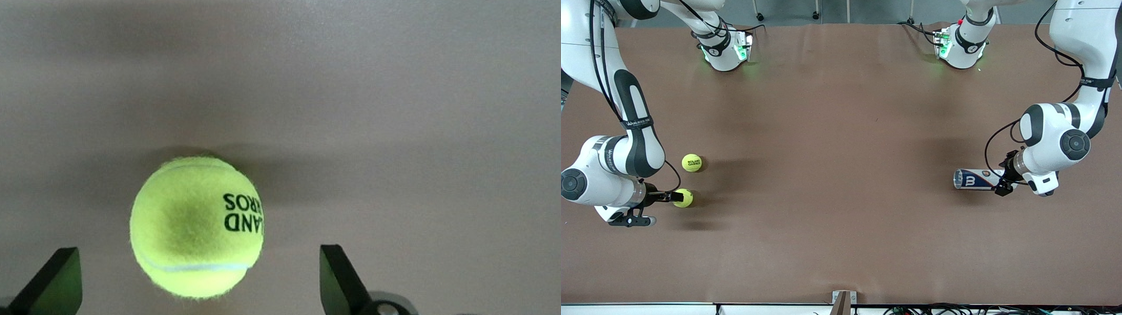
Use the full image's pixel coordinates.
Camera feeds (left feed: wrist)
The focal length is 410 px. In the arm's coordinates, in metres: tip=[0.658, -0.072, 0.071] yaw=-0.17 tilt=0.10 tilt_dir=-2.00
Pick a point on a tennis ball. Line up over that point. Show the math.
Tennis ball: pixel (198, 227)
Where the gripper would land: (204, 226)
Gap right in the picture: about -0.003 m
Gap up in the picture: about -0.001 m
Picture right, in the arm's axes = (cos(yaw), sin(yaw)) = (cos(-0.17), sin(-0.17)) = (0.986, -0.169)
Picture up, in the arm's axes = (-sin(yaw), cos(yaw)) = (0.169, 0.986)
Move = gap right * picture right + gap up * picture up = -0.003 * (0.986, -0.169) + (-0.001) * (0.169, 0.986) = (-0.003, 0.000) m
Goal = tip + move = (0.658, -0.072) + (-0.003, 0.000) = (0.655, -0.072) m
Length of the move = sqrt((-0.003)^2 + 0.000^2) = 0.003 m
Lined up to begin with (within 0.02 m)? 0.003 < 0.02, so yes
